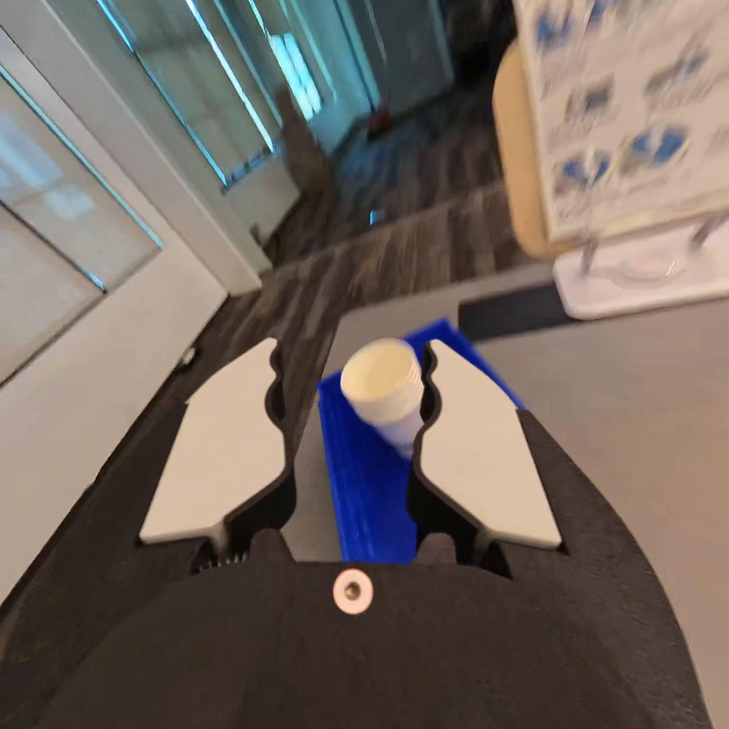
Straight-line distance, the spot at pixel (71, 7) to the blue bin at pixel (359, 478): 3.76 meters.
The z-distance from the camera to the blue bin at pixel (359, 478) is 0.44 meters.
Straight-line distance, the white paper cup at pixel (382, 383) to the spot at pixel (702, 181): 0.39 meters.
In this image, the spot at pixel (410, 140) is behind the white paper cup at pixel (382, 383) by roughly 4.32 meters.
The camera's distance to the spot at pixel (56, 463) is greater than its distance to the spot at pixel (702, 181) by 1.58 meters.
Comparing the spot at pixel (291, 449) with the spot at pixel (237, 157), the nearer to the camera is the spot at pixel (291, 449).
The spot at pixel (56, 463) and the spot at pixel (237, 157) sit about 3.87 meters from each other.
